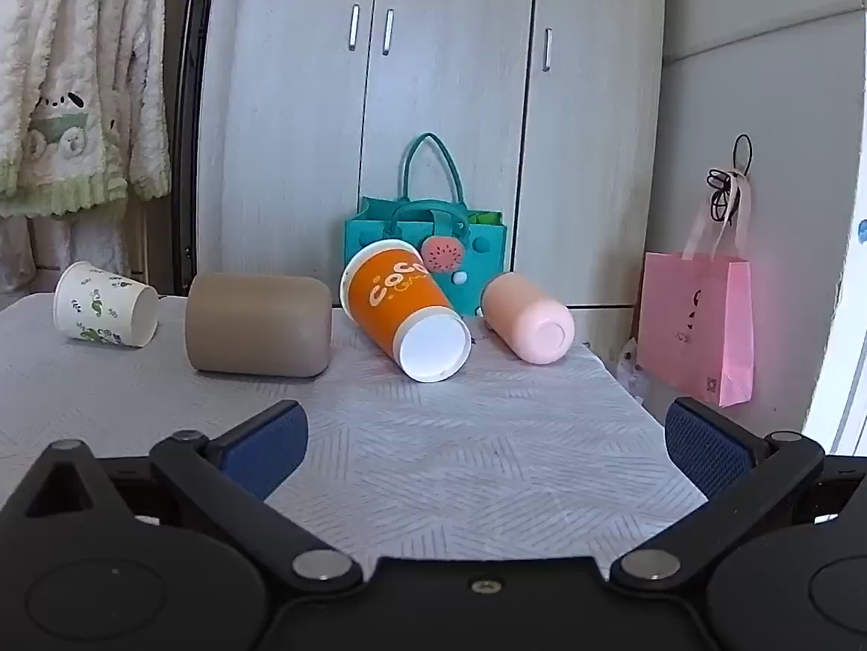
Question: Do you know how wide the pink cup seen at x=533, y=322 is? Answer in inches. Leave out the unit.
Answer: 2.2

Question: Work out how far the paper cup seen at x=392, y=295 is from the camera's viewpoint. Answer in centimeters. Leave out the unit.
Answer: 44.3

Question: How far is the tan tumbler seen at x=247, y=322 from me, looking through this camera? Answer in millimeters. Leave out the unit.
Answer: 367

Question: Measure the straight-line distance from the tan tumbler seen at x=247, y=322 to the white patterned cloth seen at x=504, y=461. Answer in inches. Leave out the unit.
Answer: 7.9

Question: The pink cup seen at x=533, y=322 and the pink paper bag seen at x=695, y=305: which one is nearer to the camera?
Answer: pink cup

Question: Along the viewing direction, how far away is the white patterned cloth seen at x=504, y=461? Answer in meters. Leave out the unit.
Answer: 0.323

